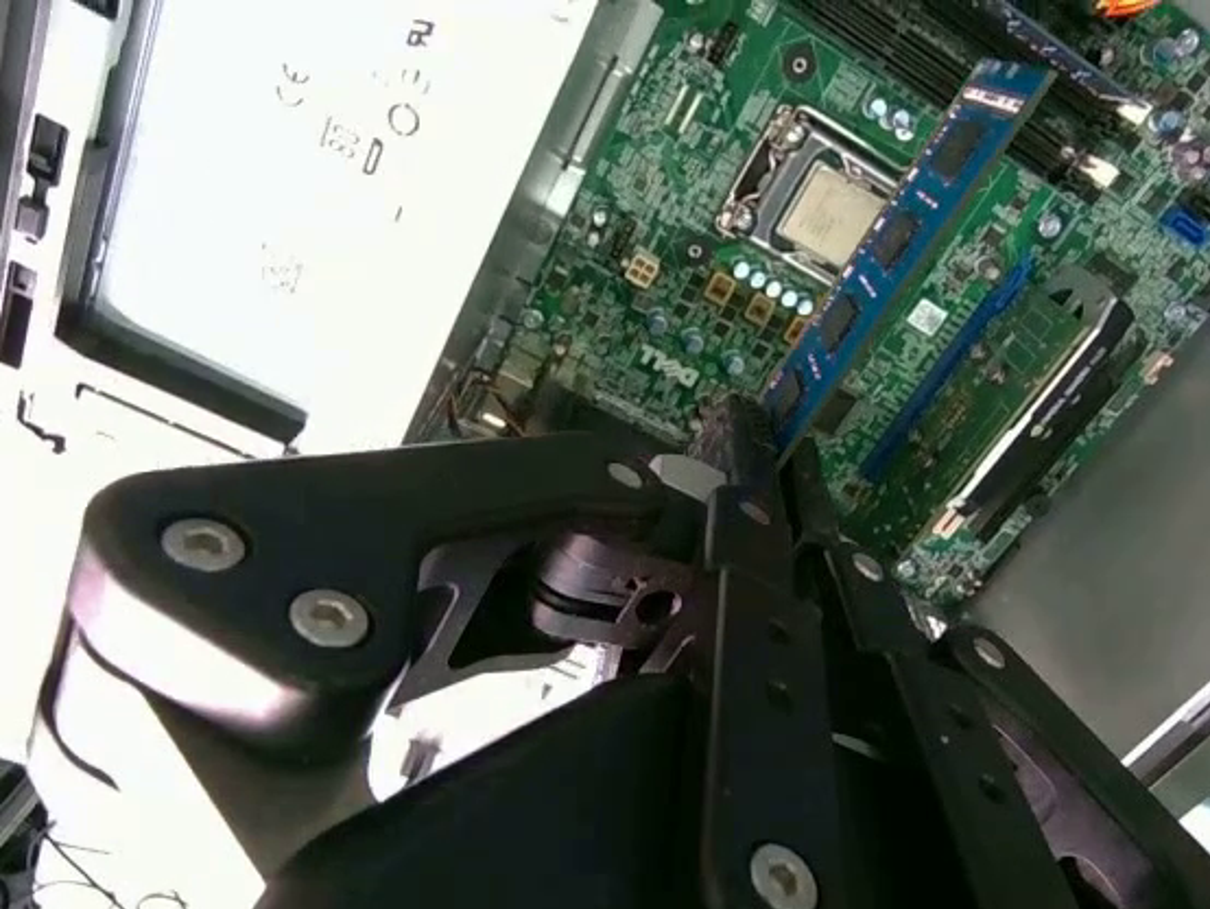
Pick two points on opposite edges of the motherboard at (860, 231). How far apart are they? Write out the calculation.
Physical size ≈ 24.5 cm
Edge pixels: (606, 135), (1178, 352)
Size in pixels = √((1178 - 606)² + (352 - 135)²) = 612 px
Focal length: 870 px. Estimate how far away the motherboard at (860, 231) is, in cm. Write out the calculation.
Distance from the camera = focal length · physical size / size in pixels = 870 · 24.5 / 612 = 34.8 cm
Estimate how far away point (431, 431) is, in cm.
26.8
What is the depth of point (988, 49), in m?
0.295
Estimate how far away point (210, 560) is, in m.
0.073
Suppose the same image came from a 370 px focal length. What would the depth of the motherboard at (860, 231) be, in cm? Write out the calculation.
Distance from the camera = focal length · physical size / size in pixels = 370 · 24.5 / 612 = 14.8 cm
